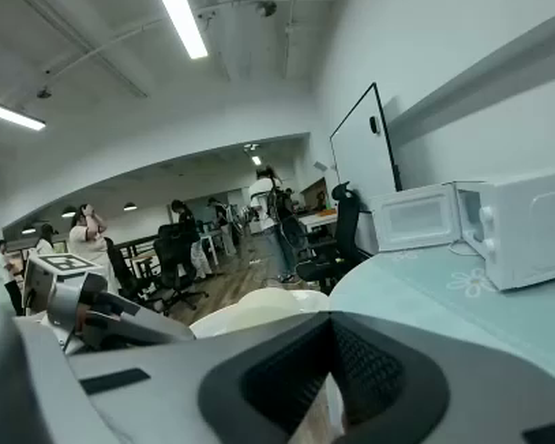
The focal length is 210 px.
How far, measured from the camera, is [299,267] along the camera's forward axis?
79.77 inches

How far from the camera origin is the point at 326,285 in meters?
1.992

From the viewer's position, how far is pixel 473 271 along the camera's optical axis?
0.420 m

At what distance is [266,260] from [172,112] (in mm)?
3367

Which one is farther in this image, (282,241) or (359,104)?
(282,241)

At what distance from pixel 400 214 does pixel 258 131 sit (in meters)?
2.894

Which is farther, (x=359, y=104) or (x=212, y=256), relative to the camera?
(x=212, y=256)

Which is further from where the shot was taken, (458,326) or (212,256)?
(212,256)

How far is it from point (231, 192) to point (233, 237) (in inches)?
46.81

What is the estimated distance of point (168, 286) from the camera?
106.57 inches

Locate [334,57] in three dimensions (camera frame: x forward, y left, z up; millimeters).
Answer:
(1885, -563, 1886)

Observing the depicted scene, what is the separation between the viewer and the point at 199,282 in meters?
4.168

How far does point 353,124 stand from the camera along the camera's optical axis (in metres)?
1.560

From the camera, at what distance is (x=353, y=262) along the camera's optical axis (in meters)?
1.763

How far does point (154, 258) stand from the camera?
3.409 meters

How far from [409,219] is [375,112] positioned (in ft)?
2.789

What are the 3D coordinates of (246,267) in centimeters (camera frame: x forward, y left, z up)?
(445.2, 67.9, -96.8)

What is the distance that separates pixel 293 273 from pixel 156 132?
3200 mm

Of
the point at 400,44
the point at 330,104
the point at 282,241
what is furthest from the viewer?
the point at 282,241

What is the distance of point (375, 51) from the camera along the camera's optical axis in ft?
3.720

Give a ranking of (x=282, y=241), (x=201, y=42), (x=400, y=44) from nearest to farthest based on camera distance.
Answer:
(x=400, y=44) < (x=201, y=42) < (x=282, y=241)

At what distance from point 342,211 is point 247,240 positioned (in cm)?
402.7

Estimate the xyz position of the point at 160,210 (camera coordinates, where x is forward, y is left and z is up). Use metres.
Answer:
(5.213, 3.032, 0.265)
